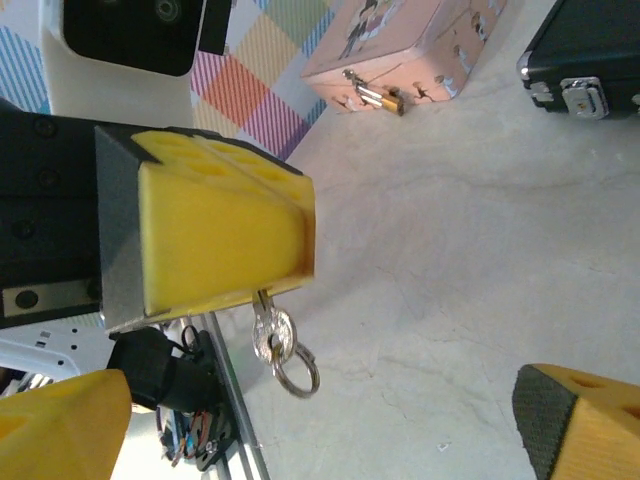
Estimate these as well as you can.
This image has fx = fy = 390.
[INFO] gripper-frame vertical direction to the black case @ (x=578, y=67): up
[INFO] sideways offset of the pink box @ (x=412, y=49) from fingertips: right: 0.100 metres
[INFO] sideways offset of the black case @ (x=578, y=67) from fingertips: right: 0.190 metres
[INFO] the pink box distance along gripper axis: 0.397 metres
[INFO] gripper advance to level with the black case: 0.244 metres
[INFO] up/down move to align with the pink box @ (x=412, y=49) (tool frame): up: 0.072 metres
